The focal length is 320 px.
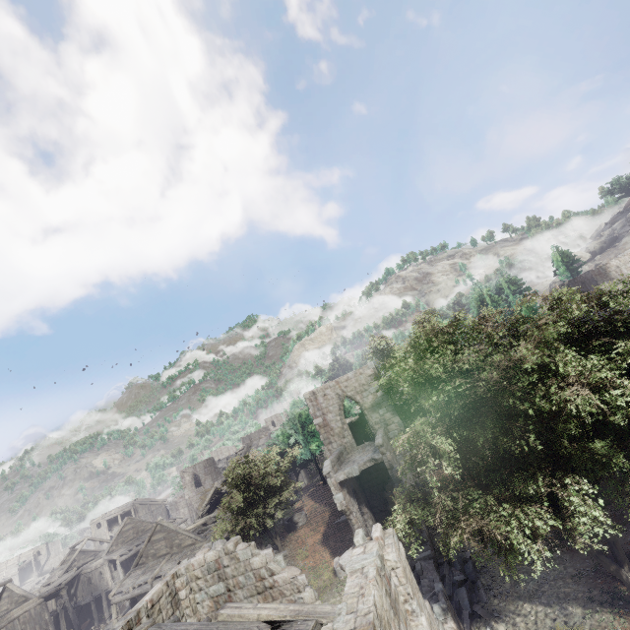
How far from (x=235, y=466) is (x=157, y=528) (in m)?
13.0

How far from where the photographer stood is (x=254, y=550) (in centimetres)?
1369

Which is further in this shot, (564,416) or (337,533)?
(337,533)

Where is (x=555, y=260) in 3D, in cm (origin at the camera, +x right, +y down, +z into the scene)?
(4193, -952, 5488)

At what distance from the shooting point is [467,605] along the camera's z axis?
12.9 meters

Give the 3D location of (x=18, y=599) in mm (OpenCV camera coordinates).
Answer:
(-31652, 30392, 33594)

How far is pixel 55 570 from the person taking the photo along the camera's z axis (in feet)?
148

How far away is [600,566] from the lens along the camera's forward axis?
11.7m

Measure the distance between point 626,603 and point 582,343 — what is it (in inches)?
345

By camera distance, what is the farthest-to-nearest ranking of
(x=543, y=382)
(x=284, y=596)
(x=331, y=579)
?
(x=331, y=579), (x=284, y=596), (x=543, y=382)

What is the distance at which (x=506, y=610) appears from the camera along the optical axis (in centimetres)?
1221

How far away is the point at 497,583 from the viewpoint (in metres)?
13.5

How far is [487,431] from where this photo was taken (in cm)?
850

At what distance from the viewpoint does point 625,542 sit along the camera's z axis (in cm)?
1192

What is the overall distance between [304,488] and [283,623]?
4032 cm

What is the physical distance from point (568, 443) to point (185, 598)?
1552cm

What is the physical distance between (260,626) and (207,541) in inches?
908

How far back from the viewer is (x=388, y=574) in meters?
7.70

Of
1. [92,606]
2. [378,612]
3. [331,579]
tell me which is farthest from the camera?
[92,606]

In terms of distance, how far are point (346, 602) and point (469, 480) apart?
6685mm

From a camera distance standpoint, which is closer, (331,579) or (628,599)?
(628,599)

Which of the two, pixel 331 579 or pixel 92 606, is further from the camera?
pixel 92 606

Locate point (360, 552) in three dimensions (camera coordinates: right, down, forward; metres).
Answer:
(1.16, 6.01, 7.97)
